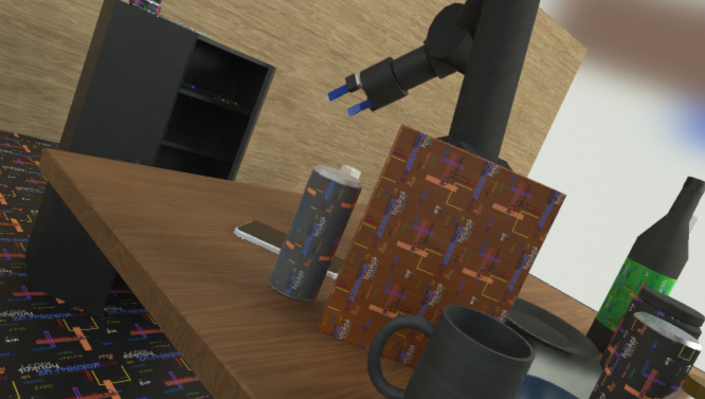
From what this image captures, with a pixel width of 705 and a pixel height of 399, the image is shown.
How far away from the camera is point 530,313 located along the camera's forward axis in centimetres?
76.5

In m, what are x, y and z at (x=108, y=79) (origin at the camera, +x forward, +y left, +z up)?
(1.475, 0.706, 0.347)

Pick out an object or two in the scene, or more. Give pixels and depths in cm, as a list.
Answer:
- can (643, 374): 45.4 cm
- box (437, 243): 43.2 cm
- mug (453, 380): 31.4 cm

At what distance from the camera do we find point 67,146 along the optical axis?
61.89 inches

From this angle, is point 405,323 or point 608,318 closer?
point 405,323

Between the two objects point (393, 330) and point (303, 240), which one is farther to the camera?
point (303, 240)

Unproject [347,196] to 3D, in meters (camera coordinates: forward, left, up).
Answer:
(0.476, 0.004, 0.003)

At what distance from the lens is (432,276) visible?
0.437 metres

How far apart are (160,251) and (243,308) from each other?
0.365 feet

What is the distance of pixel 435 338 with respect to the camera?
0.333m

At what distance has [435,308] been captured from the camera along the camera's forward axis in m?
0.442

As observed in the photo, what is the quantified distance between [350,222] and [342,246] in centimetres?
16.4

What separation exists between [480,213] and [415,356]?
147mm

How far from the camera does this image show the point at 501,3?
0.667 meters

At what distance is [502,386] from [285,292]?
24.6cm

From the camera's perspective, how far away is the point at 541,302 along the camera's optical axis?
2.931ft

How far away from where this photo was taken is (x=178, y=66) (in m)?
1.438

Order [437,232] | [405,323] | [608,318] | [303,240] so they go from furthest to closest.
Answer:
1. [608,318]
2. [303,240]
3. [437,232]
4. [405,323]
